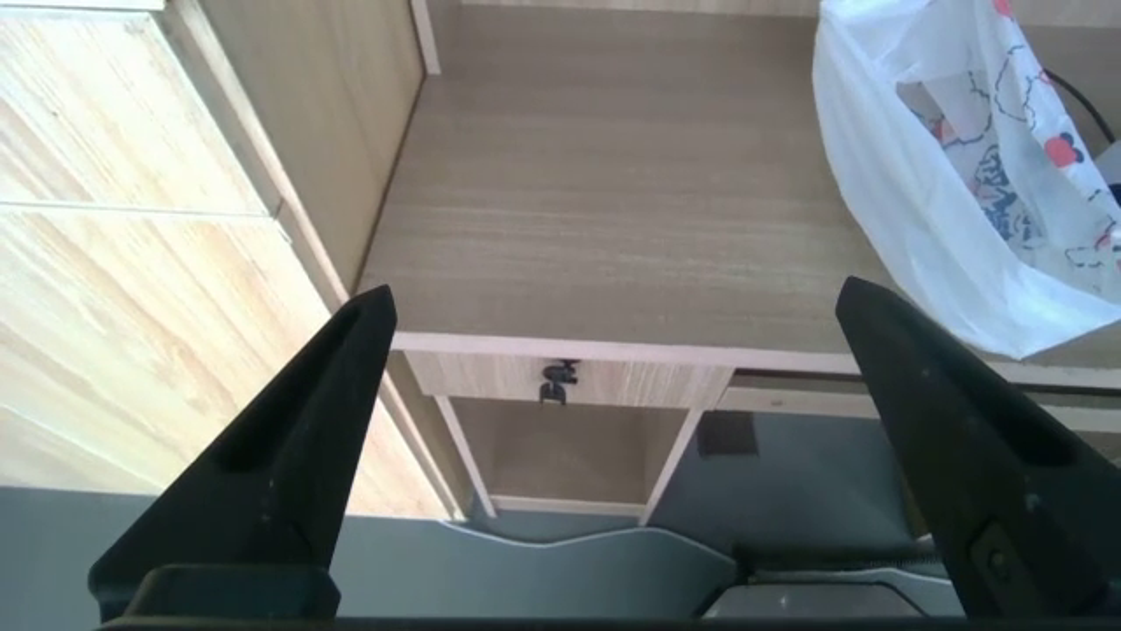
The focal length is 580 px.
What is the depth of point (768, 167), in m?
0.542
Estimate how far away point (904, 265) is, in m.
0.427
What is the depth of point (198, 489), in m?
0.077
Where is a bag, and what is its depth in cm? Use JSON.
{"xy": [978, 163], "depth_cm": 51.3}
